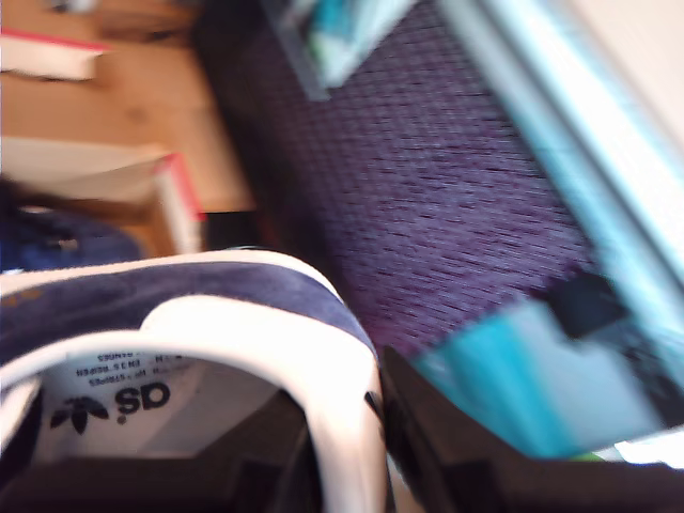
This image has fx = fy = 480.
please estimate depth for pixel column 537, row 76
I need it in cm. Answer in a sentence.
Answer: Relative to the camera, pixel column 537, row 76 sits at a depth of 31.7 centimeters.
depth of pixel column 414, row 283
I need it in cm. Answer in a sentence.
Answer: In this image, the depth of pixel column 414, row 283 is roughly 37.8 centimeters.
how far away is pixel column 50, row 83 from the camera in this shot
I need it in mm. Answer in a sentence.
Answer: The distance from the camera to pixel column 50, row 83 is 545 millimeters.
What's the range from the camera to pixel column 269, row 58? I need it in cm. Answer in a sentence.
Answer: Pixel column 269, row 58 lies at roughly 48.3 centimeters from the camera.
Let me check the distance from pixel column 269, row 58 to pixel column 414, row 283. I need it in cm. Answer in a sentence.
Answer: distance from pixel column 269, row 58 to pixel column 414, row 283 is roughly 27.4 centimeters
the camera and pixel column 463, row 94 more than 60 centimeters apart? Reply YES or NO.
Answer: NO
